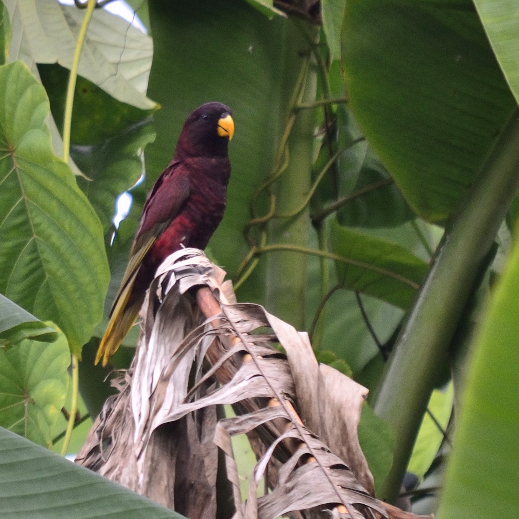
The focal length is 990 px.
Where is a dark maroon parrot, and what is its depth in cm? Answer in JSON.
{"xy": [176, 212], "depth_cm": 87.5}
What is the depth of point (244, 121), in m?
0.892
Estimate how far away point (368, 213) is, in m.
0.961
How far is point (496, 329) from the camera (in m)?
0.423
